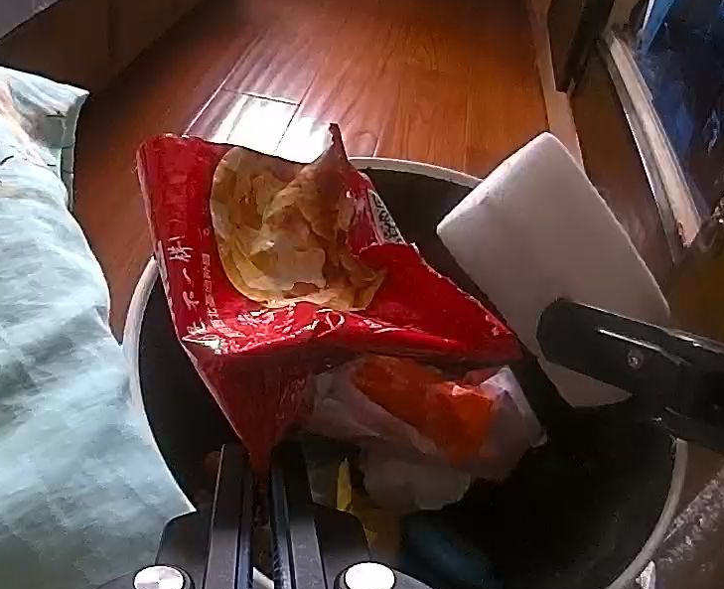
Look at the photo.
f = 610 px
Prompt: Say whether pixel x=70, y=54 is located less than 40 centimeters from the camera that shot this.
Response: nope

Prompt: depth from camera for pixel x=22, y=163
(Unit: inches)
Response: The camera is separated from pixel x=22, y=163 by 8.1 inches.

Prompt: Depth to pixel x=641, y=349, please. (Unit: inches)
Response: Pixel x=641, y=349 has a depth from the camera of 5.5 inches.

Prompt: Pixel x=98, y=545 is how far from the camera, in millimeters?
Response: From where the picture was taken, pixel x=98, y=545 is about 115 millimeters away.

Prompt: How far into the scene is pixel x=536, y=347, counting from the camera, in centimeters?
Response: The distance between the lens and pixel x=536, y=347 is 18.3 centimeters.

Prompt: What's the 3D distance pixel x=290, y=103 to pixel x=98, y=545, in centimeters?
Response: Measured in 3D, the distance from pixel x=290, y=103 to pixel x=98, y=545 is 111.2 centimeters.

